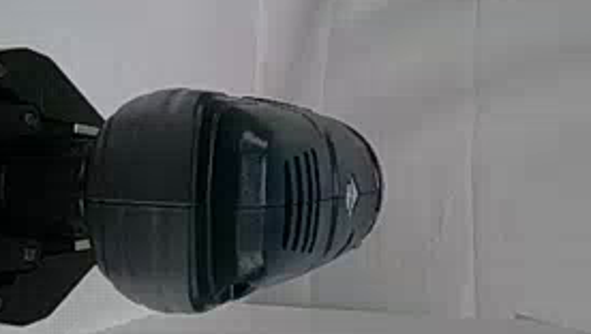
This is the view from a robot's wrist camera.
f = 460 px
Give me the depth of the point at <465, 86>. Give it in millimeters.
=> 878 mm
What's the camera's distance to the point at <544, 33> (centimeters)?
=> 89.0 cm
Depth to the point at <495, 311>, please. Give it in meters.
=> 0.783 m
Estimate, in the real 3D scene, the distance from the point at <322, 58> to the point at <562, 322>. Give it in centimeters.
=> 63.5 cm
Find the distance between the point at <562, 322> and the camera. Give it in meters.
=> 0.769 m
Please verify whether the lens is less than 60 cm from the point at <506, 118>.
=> no
